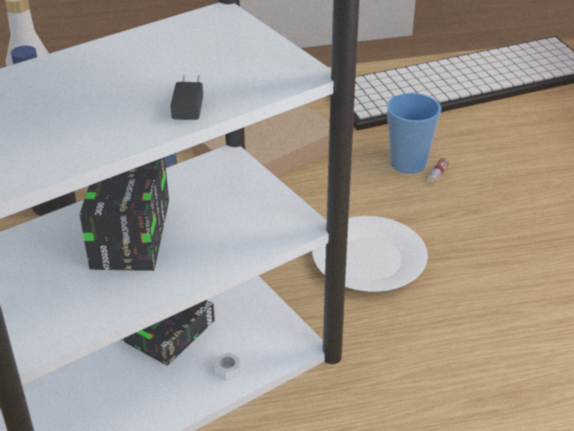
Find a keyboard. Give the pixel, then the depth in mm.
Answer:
(467, 78), 1491 mm

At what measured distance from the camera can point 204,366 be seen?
1.017 meters

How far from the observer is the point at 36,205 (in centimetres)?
123.3

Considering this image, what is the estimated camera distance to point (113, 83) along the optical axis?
32.01 inches

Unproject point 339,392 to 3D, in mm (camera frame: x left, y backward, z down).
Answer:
(-57, -1003, 190)

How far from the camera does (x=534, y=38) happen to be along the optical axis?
3.511m

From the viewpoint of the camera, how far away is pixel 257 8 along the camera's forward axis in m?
3.316

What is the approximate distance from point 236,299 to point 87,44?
368mm

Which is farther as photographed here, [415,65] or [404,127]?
[415,65]

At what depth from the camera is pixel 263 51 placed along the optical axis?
85.8cm

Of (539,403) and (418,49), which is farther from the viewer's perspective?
(418,49)

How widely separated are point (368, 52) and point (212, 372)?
257.0cm

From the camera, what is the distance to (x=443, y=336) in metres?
1.068

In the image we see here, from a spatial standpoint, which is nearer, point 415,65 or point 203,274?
point 203,274

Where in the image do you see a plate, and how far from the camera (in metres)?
(379, 254), 1.173 metres

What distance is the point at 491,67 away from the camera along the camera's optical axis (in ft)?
4.962

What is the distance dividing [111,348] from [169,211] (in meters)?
0.191

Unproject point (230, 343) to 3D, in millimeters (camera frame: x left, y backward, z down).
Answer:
(63, -1043, 143)

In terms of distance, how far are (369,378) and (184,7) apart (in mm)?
2927
